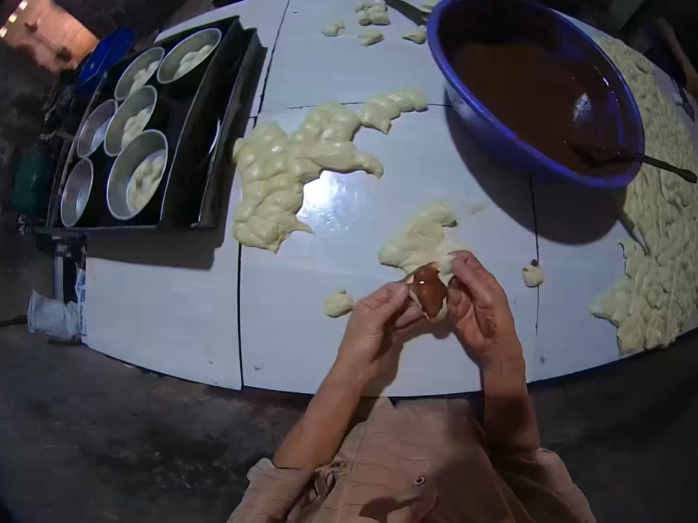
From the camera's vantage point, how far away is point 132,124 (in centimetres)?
39.8

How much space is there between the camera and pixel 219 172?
428 mm

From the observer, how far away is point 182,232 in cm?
40.0

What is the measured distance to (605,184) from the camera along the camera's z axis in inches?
9.91

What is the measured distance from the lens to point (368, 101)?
436mm

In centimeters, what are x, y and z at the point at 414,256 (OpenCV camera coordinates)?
(9.5, -0.7, 40.0)

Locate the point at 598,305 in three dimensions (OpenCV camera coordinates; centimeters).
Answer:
(46.6, 8.5, 36.7)

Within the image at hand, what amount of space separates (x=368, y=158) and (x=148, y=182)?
0.374 meters

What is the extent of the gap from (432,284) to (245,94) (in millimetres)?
477

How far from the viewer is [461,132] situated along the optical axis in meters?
0.408

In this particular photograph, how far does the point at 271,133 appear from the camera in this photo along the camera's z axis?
44.8cm

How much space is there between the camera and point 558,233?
38.6 cm

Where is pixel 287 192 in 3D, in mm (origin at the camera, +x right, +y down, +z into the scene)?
(-97, -109, 427)

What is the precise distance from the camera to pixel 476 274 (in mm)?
298
